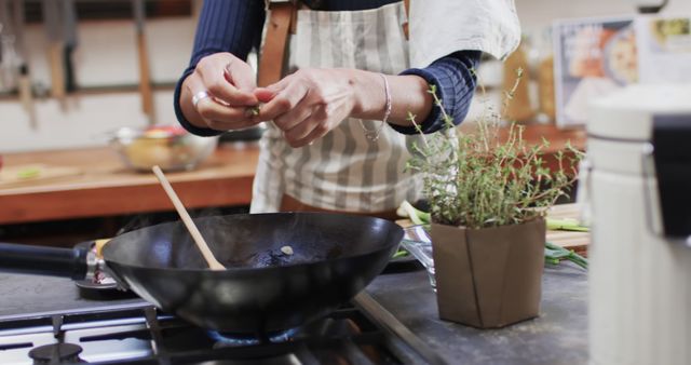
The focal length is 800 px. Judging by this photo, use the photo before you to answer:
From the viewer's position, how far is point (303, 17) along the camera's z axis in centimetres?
143

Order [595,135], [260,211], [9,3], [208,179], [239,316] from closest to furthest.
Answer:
[595,135] < [239,316] < [260,211] < [208,179] < [9,3]

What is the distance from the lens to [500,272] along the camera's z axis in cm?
82

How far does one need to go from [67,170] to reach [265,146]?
2.69 feet

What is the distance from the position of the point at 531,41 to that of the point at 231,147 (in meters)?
1.18

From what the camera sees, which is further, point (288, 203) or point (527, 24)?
point (527, 24)

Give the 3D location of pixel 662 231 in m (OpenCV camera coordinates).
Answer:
(0.23, 0.03, 0.57)

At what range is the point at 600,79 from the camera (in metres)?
2.49

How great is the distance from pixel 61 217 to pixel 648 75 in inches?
66.9

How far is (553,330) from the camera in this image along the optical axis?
0.80 m

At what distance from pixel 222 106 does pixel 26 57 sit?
71.0 inches

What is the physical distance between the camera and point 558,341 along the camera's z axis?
0.77m

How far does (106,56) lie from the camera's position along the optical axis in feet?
8.92

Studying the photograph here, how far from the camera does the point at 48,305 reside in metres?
0.99

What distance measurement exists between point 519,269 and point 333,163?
0.69m

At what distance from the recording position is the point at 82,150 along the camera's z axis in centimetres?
269

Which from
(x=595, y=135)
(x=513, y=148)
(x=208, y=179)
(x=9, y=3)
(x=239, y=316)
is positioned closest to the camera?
(x=595, y=135)

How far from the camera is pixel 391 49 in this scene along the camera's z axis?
1418mm

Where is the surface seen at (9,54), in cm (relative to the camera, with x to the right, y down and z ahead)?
(-110, -42, 262)

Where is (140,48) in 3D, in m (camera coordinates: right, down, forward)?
(-0.69, -0.45, 2.71)

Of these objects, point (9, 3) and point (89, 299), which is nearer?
point (89, 299)

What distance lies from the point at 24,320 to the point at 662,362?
66cm

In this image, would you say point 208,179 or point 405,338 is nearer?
point 405,338
